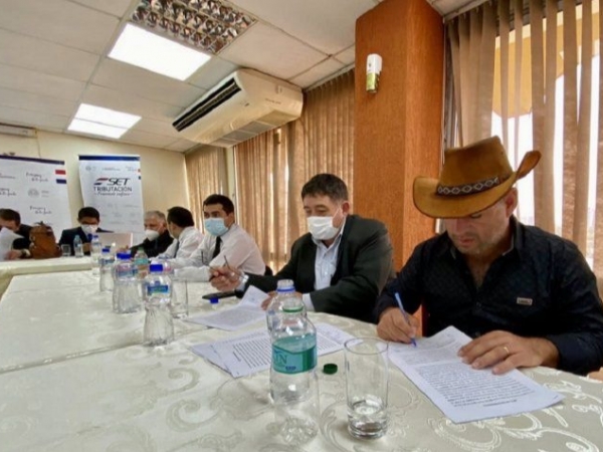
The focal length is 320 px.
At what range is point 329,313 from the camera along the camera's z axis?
1.24 metres

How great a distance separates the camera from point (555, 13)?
175 cm

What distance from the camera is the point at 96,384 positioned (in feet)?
2.29

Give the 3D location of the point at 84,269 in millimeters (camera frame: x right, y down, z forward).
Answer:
(-1704, 344, 2557)

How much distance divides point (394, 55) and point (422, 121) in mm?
432

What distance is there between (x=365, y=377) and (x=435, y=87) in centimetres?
207

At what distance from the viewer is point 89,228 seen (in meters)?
3.81

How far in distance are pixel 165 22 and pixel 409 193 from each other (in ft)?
6.35

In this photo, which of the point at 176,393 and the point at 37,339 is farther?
the point at 37,339

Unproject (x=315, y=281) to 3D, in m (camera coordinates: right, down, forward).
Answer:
(0.07, 0.28, 1.62)

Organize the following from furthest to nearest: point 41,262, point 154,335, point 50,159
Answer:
1. point 50,159
2. point 41,262
3. point 154,335

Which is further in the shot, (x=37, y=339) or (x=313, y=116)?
(x=313, y=116)

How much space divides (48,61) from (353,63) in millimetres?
2411

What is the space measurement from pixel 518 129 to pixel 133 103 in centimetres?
351

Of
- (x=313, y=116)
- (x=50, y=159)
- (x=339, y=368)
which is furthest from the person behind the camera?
(x=50, y=159)

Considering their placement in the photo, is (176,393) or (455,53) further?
(455,53)

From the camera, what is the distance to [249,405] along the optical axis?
1.97ft

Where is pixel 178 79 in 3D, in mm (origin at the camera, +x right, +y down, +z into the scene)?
(-1100, -1308, 2893)

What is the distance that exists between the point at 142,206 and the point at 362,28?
4.13 m

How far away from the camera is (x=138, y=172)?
193 inches

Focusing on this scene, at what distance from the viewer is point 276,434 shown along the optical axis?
519 millimetres

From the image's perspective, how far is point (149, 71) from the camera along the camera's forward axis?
2735 millimetres

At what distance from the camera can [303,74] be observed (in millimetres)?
2890
